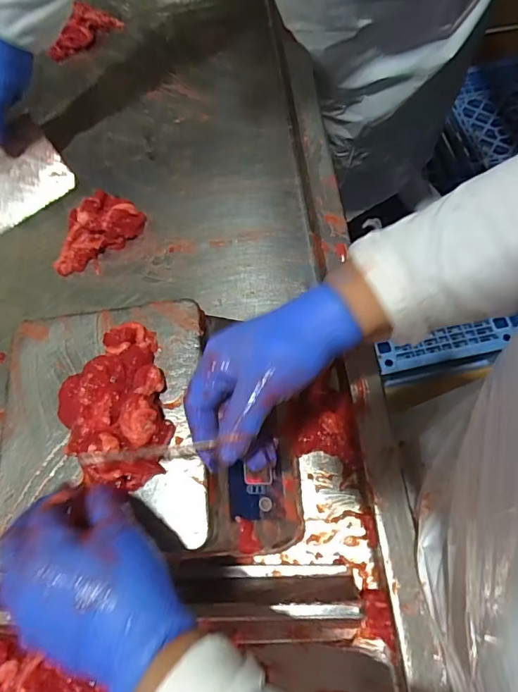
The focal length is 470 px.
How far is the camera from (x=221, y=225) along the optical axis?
62.6cm

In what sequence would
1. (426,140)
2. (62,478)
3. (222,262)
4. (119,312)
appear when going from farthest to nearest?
(426,140) → (222,262) → (119,312) → (62,478)

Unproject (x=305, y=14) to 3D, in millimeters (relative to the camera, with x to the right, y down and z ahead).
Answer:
(64, -459, 646)

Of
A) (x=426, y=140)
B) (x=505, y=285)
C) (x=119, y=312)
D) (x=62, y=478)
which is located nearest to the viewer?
(x=505, y=285)

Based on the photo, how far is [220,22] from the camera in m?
0.76

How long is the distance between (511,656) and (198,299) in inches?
18.68

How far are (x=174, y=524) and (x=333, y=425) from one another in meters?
0.20

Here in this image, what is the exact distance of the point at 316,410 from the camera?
505mm

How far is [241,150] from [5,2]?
12.57 inches

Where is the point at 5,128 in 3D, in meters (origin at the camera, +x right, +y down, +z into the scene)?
(-0.345, -0.296, 0.635)

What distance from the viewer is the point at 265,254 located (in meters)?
0.60

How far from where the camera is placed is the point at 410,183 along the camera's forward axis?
3.692ft

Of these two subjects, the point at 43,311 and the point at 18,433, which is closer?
the point at 18,433

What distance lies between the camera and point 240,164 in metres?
0.66

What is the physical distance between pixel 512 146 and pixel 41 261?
131.1cm

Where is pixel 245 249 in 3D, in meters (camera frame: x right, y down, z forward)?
(-0.017, -0.125, 0.606)

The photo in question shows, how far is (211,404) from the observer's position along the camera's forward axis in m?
0.34

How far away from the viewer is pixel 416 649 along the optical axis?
15.51 inches

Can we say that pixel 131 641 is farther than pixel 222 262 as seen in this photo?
No

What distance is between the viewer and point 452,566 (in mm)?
338

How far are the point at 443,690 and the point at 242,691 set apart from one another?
235 mm

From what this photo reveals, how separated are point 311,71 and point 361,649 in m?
0.71

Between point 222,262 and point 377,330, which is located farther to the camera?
point 222,262
